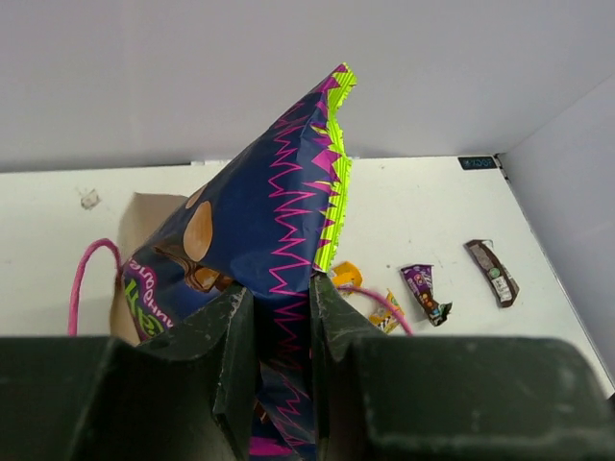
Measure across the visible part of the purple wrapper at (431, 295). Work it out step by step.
Actual size ≈ 10.1 cm
Opposite edges: (412, 265), (446, 318)
Size in pixels = √((446 - 412)² + (318 - 265)²) = 63 px
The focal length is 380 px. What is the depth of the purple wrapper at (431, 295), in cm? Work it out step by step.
Depth = focal length × actual size / size in pixels = 380 × 10.1 / 63 = 60.9 cm
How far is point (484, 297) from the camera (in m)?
0.686
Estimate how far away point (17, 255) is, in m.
0.468
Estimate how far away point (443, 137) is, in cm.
74.9
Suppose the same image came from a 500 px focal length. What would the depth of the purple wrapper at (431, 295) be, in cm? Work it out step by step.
Depth = focal length × actual size / size in pixels = 500 × 10.1 / 63 = 80.2 cm
